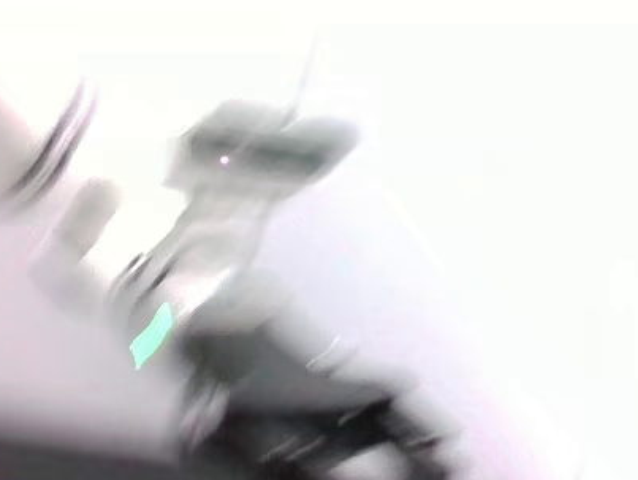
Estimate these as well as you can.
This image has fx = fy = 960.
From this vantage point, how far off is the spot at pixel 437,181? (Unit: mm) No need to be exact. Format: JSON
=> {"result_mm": 868}
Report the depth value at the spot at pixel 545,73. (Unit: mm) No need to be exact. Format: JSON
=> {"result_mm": 863}
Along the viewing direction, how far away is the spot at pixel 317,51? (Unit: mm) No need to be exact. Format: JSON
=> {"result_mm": 805}
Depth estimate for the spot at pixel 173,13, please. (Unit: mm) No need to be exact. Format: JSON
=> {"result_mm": 767}
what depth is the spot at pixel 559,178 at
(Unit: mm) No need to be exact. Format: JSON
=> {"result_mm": 899}
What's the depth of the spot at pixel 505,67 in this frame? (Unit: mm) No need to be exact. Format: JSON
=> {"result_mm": 851}
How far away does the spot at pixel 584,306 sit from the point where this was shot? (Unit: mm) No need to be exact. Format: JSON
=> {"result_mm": 946}
